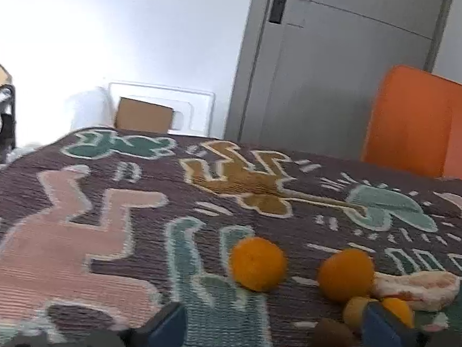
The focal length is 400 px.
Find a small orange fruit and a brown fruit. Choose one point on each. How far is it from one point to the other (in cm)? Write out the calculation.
Small orange fruit: pixel (256, 262), depth ≈ 25.0 cm
Brown fruit: pixel (333, 338), depth ≈ 21.9 cm
Gap in the image plane ≈ 6.2 cm
Depth gap = 25.0 - 21.9 = 3.1 cm
Total distance = sqrt(gap in the image plane^2 + depth gap^2) = sqrt(6.2^2 + 3.1^2) = 6.9 cm
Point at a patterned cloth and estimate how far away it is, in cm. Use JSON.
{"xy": [105, 226], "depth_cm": 28.6}
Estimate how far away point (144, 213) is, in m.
0.31
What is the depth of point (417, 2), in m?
1.52
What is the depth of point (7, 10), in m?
1.25
